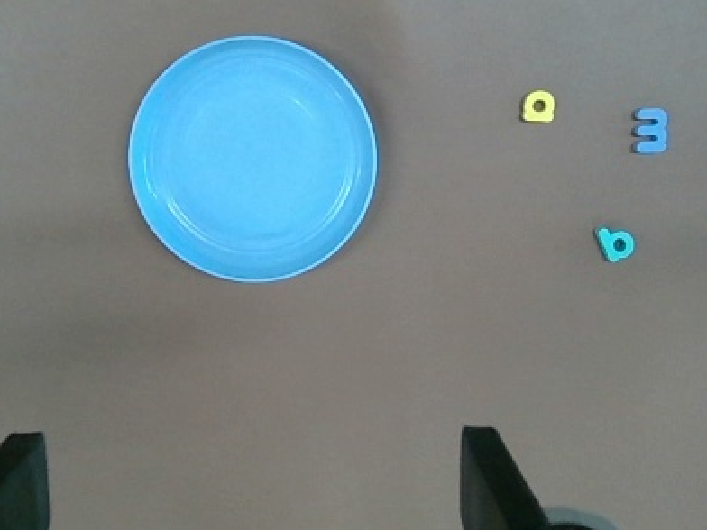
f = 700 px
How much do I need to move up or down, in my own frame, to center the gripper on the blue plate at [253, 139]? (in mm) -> Up: 58 mm
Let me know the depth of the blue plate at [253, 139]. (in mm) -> 575 mm
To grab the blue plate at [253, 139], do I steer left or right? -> Left
